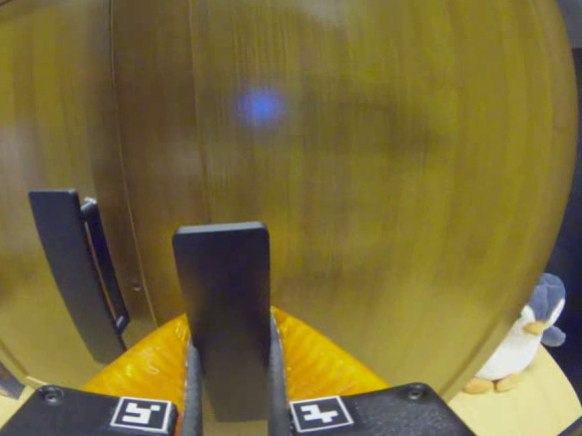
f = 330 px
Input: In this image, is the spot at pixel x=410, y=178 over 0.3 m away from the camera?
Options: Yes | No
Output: No
